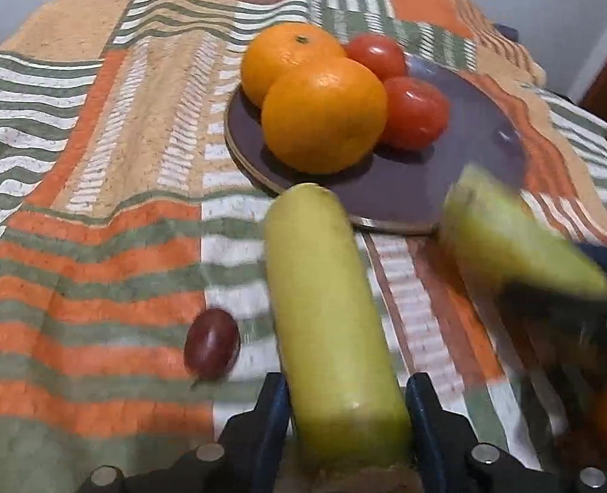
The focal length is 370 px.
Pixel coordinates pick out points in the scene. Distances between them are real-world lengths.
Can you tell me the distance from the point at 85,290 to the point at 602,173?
386 millimetres

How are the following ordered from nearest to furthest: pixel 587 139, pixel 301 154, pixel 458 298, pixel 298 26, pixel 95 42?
pixel 458 298
pixel 301 154
pixel 298 26
pixel 95 42
pixel 587 139

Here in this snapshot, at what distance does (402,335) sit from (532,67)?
0.517 meters

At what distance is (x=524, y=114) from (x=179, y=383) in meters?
0.320

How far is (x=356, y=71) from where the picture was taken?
0.521 feet

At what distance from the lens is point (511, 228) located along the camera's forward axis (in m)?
0.121

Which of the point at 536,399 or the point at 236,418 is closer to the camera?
the point at 236,418

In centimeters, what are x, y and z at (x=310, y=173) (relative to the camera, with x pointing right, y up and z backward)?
(0.3, 3.7, -18.3)

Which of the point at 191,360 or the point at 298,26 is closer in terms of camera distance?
the point at 191,360

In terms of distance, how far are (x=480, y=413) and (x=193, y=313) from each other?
11.6 centimetres

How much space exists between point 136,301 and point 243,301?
0.152ft

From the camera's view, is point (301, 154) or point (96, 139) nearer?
point (301, 154)

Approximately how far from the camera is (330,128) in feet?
0.522

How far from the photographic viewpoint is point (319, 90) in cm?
15.3

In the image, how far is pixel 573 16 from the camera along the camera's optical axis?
1189 mm

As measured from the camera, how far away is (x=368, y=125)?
16.4cm

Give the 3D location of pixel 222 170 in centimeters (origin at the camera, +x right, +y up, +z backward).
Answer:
(-4.3, 4.0, -18.7)

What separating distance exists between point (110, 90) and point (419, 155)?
232 millimetres

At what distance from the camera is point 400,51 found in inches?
8.73

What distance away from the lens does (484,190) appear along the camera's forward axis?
12.8 centimetres

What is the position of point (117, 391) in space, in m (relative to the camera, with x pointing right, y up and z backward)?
(-0.069, -0.049, -0.112)

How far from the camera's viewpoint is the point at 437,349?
0.130 metres

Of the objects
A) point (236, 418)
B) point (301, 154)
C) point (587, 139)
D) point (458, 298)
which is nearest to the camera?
point (236, 418)
